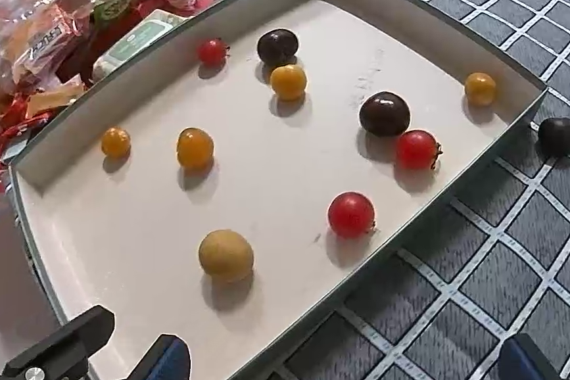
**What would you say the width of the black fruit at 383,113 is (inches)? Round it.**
1 inch

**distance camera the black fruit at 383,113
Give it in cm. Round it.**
22 centimeters

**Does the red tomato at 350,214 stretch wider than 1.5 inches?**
no

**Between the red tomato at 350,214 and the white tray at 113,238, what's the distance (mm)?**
142 millimeters

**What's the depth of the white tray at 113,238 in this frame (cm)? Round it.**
21 centimeters

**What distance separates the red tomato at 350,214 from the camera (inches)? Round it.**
8 inches

